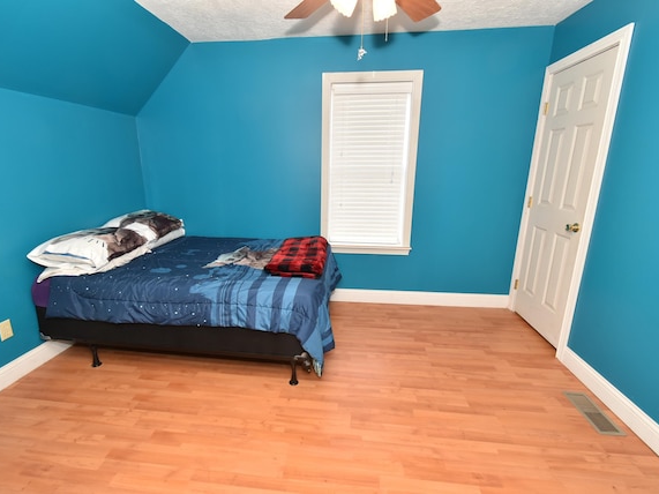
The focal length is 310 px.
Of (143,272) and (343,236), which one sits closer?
(143,272)

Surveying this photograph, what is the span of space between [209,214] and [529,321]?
333cm

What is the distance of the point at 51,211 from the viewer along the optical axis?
89.7 inches

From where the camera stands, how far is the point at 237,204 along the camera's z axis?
3.27m

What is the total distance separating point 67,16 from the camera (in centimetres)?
185

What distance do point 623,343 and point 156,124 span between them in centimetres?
420

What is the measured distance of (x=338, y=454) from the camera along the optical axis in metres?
1.61

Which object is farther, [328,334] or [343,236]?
[343,236]

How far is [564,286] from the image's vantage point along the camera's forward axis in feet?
8.08

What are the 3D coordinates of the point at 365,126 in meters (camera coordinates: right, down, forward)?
(0.34, -1.16, 3.00)

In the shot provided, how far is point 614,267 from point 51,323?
12.6ft

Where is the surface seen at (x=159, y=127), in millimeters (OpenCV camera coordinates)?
(-1766, -1239, 3161)

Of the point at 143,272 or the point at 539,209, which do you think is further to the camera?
the point at 539,209

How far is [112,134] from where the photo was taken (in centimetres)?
288

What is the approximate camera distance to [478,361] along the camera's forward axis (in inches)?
94.7

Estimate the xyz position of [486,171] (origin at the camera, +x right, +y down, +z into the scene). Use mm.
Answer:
(1472, -712, 2999)

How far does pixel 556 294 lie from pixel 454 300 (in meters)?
0.91

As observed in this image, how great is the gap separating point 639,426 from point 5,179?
13.5 ft

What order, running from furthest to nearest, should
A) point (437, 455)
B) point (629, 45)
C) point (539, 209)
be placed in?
point (539, 209) > point (629, 45) > point (437, 455)

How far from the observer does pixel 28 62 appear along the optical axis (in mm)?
1918

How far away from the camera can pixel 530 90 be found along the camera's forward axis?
2.82 m

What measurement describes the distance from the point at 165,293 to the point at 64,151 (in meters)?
1.52

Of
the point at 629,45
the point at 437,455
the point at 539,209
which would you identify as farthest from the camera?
the point at 539,209
